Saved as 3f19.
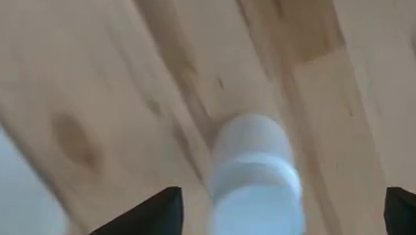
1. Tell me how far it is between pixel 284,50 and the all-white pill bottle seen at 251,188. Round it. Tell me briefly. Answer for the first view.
I'd say 0.08 m.
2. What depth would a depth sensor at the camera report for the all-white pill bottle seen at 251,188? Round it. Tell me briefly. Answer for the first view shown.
The depth is 0.13 m.
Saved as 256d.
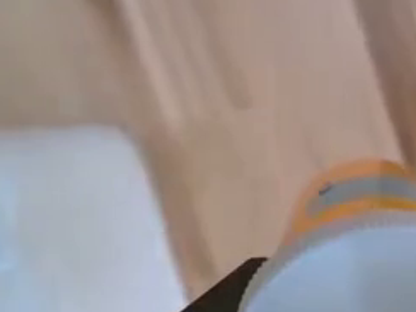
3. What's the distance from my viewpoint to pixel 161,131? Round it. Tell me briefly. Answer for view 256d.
Close to 0.23 m.
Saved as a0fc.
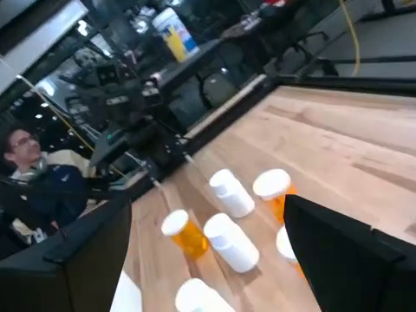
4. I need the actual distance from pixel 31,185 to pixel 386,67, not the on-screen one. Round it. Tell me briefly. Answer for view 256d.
Best guess: 0.12 m.
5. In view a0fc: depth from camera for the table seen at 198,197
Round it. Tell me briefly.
About 0.56 m.
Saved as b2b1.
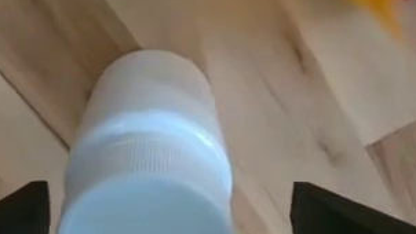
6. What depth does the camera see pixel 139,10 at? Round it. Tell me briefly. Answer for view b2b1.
Its depth is about 0.14 m.
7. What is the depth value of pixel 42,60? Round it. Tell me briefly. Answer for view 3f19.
0.19 m from the camera.
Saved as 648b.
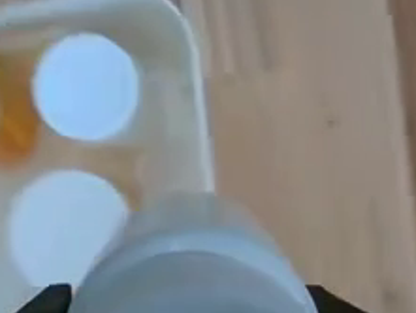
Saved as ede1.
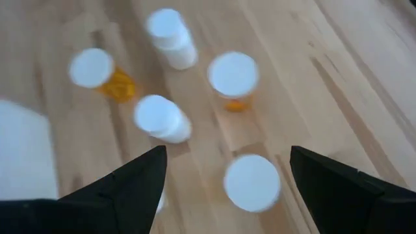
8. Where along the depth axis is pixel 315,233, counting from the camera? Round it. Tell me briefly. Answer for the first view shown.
Estimated at 0.22 m.
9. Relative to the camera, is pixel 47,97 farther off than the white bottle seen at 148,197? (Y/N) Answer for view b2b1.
Y
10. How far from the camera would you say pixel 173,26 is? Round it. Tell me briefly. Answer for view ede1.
Close to 0.22 m.
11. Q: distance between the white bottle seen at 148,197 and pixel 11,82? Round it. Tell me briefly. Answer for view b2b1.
Around 0.09 m, point to point.
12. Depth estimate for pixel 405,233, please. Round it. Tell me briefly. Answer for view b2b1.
Approximately 0.08 m.
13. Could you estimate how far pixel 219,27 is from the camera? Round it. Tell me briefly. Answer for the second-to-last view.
That's 0.28 m.
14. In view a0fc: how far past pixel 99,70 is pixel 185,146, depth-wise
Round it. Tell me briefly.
That's about 0.24 m.
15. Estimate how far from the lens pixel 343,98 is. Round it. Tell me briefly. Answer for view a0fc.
The camera is 0.53 m from pixel 343,98.
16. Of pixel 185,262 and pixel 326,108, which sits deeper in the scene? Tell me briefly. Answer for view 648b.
I think pixel 326,108.
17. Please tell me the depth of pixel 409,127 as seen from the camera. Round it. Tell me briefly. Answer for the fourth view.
Close to 0.16 m.
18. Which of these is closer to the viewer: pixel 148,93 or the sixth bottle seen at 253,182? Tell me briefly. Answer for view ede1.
The nearer one is the sixth bottle seen at 253,182.
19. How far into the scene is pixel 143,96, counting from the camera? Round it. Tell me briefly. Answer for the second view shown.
The depth is 0.23 m.
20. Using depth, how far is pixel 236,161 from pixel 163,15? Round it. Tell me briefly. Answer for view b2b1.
Estimated: 0.06 m.
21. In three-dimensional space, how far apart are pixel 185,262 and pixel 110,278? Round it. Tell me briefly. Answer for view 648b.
It comes to 0.01 m.
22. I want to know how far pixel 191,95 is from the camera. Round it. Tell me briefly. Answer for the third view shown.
3.97 m from the camera.
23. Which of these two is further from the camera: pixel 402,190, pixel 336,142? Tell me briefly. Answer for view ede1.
Pixel 336,142, it's more distant.
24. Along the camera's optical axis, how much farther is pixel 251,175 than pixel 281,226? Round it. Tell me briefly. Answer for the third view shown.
Close to 0.14 m.
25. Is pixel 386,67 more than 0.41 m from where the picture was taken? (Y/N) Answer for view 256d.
N
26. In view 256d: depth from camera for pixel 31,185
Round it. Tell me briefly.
Roughly 0.19 m.
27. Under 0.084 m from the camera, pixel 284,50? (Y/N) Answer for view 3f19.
N
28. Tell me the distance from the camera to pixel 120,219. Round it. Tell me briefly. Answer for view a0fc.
The camera is 0.09 m from pixel 120,219.
